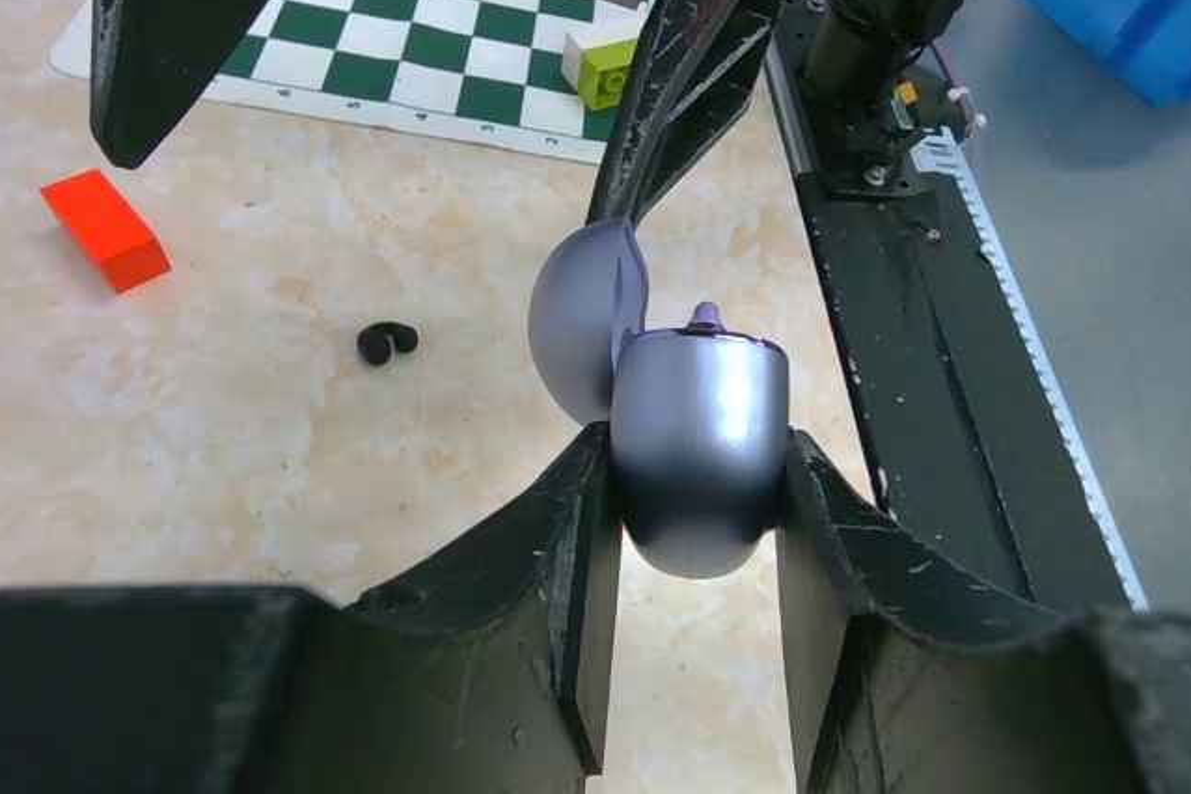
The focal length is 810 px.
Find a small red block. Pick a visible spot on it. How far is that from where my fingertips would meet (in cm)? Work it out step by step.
Where the fingertips would meet: at (695, 451), depth ≈ 14.9 cm
Small red block: at (97, 217), depth ≈ 35.1 cm
Forward = object depth - fingertip depth = 35.1 - 14.9 = 20.2 cm
Right of the fingertips ≈ -26.3 cm
Down from the fingertips ≈ -7.6 cm
Distance = sqrt(forward^2 + right^2 + down^2) = sqrt(20.2^2 + (-26.3)^2 + (-7.6)^2) = 34.0 cm
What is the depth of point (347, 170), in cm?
42.8
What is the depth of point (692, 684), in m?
0.331
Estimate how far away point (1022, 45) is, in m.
0.655
